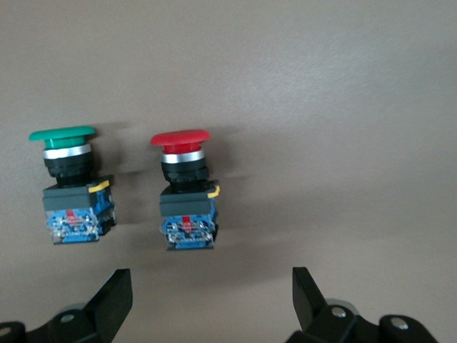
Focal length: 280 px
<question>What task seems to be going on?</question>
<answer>Possibly picking up push-button switches</answer>
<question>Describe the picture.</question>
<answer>Two push-button switches with mushroom-shaped caps, one green and one red, lie on a plain greyish surface, with black gripper fingers at the bottom edge.</answer>
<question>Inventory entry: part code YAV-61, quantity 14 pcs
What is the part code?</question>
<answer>YAV-61</answer>
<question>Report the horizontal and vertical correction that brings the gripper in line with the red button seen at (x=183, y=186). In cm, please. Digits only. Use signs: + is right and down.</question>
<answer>[-2.0, -4.7]</answer>
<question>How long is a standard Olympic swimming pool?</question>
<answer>50 metres</answer>
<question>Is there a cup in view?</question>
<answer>No, there isn't</answer>
